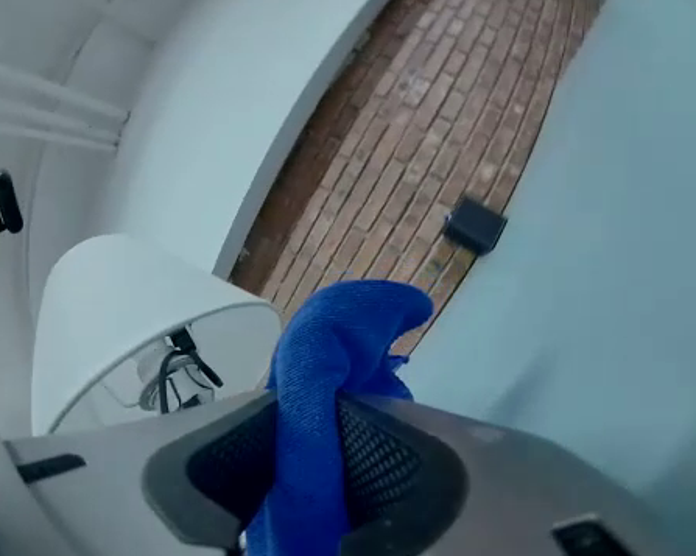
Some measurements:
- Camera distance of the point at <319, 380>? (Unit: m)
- 0.097 metres.
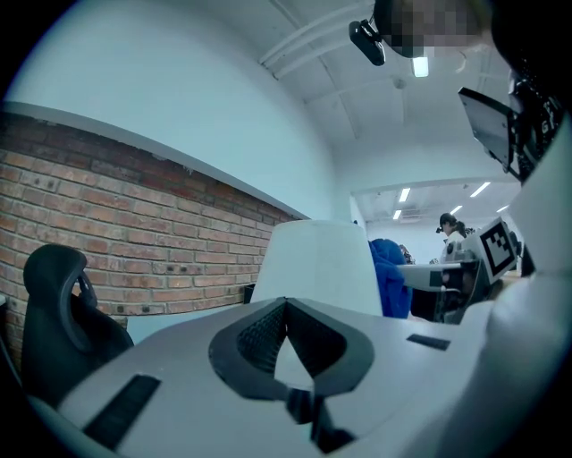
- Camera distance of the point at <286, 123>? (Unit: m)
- 1.063 metres.
